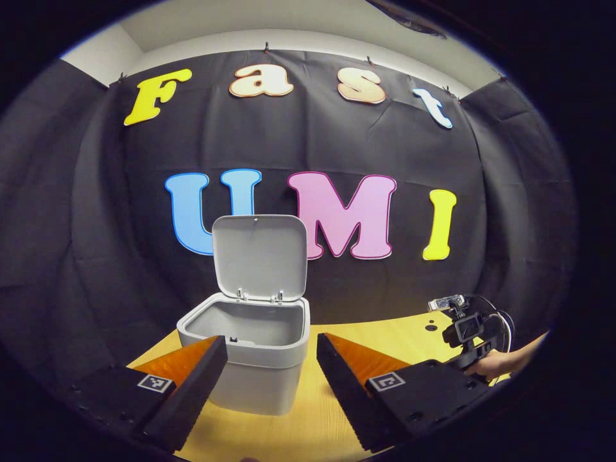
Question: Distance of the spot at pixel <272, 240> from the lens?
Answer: About 41.0 centimeters.

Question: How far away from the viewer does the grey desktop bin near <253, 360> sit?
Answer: Close to 23.0 centimeters.

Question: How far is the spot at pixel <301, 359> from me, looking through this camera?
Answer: Maybe 25.4 centimeters.

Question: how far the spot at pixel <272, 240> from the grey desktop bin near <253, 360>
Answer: Just about 26.1 centimeters.

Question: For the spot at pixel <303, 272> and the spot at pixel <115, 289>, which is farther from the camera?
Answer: The spot at pixel <115, 289> lies farther out.

